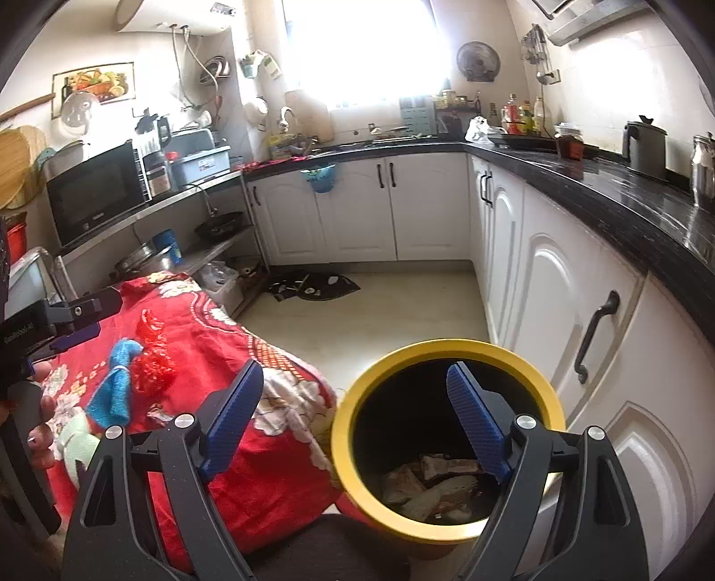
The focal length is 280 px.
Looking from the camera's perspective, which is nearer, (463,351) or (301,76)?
(463,351)

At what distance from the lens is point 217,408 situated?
0.079 meters

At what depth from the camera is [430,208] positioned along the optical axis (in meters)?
1.320

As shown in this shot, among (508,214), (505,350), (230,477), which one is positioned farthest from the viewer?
(508,214)

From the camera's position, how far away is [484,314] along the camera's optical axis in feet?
3.775

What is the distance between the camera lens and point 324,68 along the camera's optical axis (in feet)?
4.897

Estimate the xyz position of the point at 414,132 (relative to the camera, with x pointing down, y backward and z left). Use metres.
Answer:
(-1.038, -1.518, -0.379)

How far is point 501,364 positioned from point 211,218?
1728 millimetres

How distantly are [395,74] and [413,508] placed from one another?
2.148 meters

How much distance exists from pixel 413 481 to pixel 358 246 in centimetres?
131.5

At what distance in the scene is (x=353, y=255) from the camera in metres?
1.598

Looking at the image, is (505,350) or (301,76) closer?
(505,350)

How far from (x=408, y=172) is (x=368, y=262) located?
1.884 ft

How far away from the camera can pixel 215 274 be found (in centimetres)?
128.3

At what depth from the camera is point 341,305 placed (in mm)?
1428

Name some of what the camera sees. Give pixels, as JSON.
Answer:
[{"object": "yellow bin", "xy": [447, 532]}]

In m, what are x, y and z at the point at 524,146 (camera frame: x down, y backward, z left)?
(-0.461, -0.647, -0.531)

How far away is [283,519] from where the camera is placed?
7.57 inches
